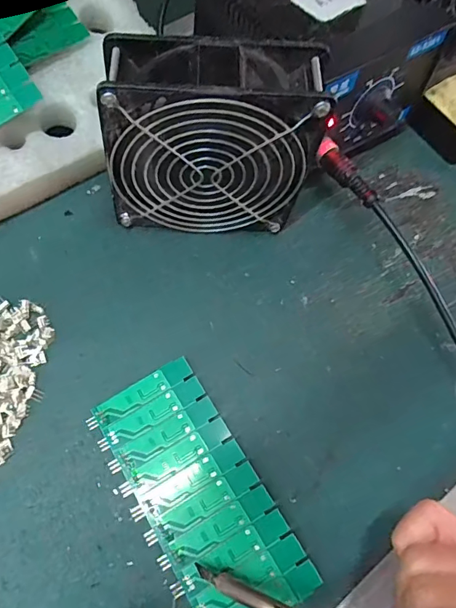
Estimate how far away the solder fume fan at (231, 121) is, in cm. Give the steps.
Endpoints: (99, 119), (336, 119)
Physical size ≈ 14.5 cm
Apparent size = 336 − 99 = 237 px
Focal length ≈ 450 px
Distance from the camera = focal length × physical size / apparent size = 450 × 14.5 / 237 = 27.5 cm
